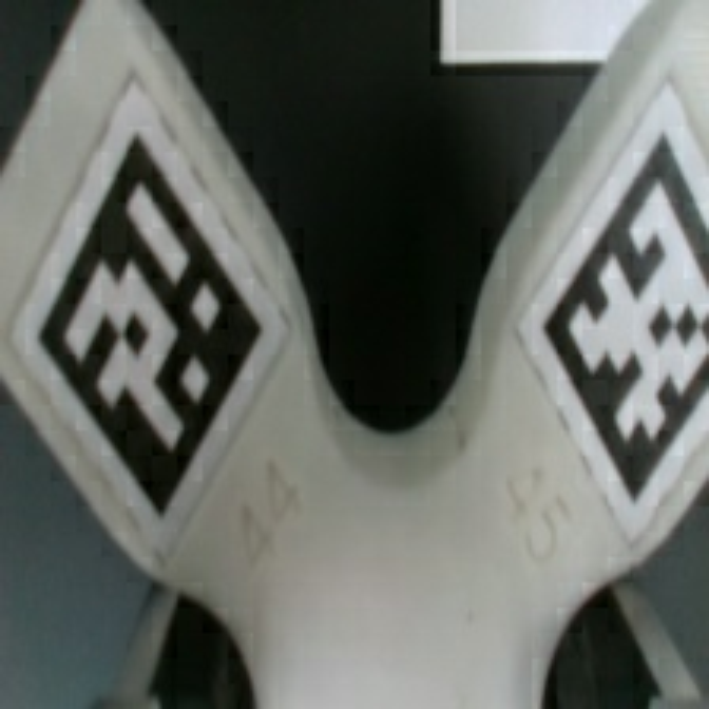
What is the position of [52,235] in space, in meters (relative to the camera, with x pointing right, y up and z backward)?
(-0.038, 0.008, -0.063)

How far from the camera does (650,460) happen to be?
0.068 m

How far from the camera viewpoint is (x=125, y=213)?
0.063 m

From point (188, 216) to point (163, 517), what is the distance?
2.3 cm

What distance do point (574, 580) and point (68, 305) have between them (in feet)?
0.231

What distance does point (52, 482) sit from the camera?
105 millimetres

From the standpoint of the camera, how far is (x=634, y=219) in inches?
2.51

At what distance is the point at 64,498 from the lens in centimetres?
10.5

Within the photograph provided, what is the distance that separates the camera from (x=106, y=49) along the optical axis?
61 millimetres

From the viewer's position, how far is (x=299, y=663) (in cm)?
7.0

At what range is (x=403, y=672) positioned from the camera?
0.233 feet

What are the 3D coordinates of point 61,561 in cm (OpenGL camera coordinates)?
(-6.4, -2.6, -10.7)

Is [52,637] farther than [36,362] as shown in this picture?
Yes

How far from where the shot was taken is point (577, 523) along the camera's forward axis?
0.069 meters

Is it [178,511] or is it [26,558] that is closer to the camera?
[178,511]

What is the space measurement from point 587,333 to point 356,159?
1.87 inches

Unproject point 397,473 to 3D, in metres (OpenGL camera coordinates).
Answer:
(0.005, -0.010, -0.070)

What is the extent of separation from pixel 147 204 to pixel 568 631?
0.065 meters

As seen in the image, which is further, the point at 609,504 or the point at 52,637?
the point at 52,637
